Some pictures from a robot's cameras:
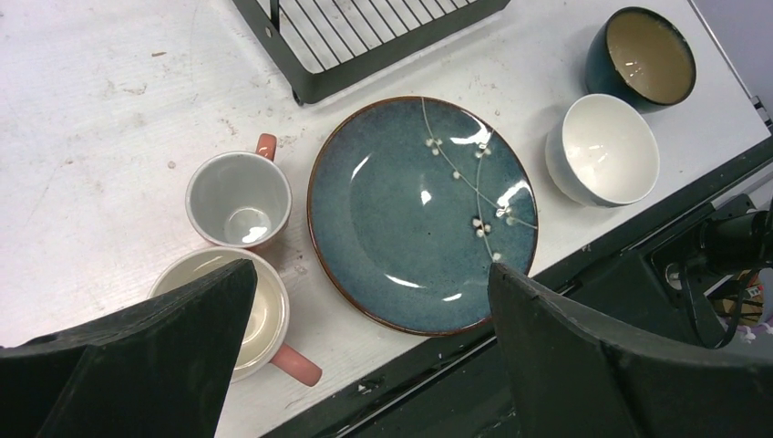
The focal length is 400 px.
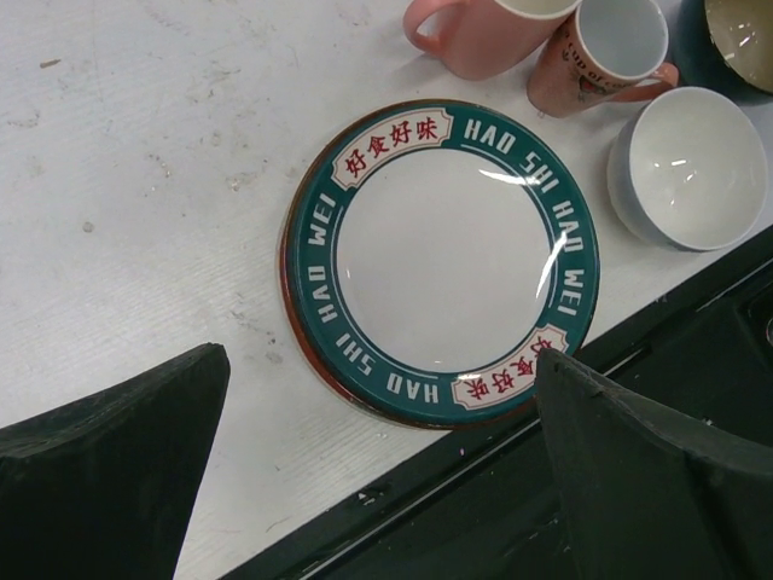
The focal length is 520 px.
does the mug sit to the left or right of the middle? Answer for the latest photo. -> right
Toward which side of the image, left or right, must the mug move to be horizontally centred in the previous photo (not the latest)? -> right
